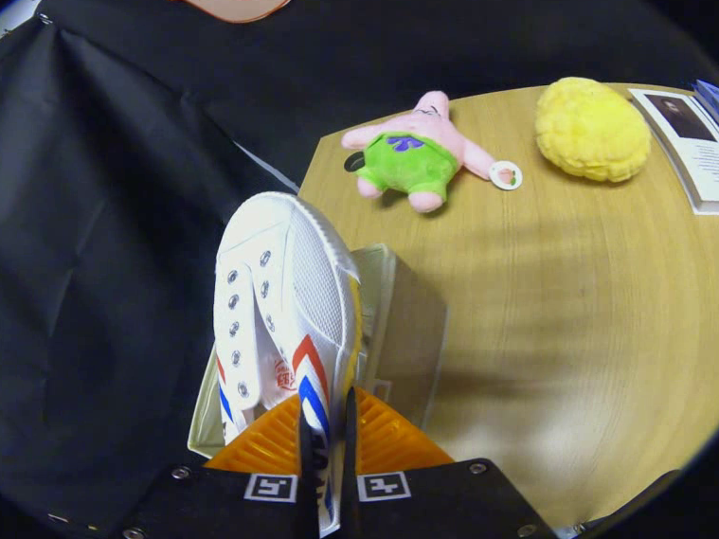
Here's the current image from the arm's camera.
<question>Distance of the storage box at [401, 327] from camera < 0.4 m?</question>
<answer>yes</answer>
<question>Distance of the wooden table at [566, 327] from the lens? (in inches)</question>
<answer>10.5 in</answer>
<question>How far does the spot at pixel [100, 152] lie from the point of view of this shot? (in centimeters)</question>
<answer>54.1 cm</answer>
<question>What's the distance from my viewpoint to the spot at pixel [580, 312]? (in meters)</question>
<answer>0.264 m</answer>
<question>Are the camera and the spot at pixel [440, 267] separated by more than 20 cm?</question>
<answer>yes</answer>
